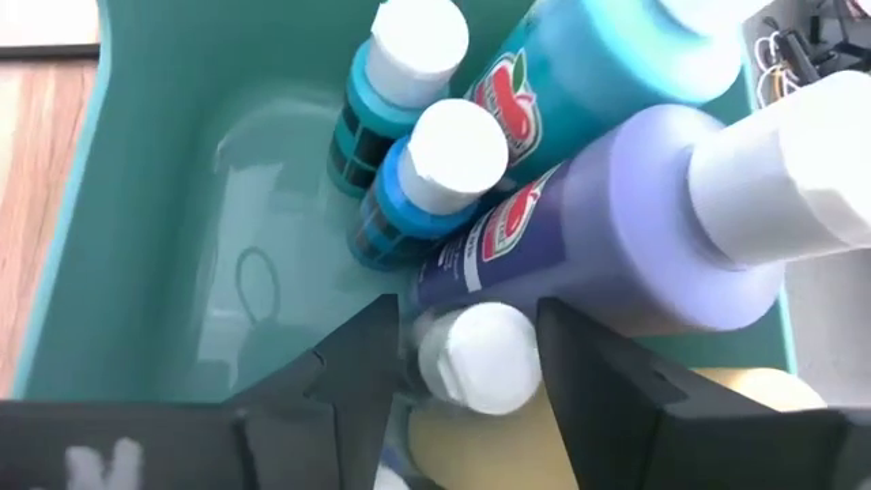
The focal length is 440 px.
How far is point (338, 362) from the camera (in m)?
0.069
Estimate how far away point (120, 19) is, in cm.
11.7
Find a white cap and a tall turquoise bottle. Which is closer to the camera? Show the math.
White cap: pixel (781, 168), depth ≈ 6.7 cm
Tall turquoise bottle: pixel (600, 59), depth ≈ 10.3 cm
Compare the depths: 6.7 < 10.3
Closer: white cap
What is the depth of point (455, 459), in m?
0.149
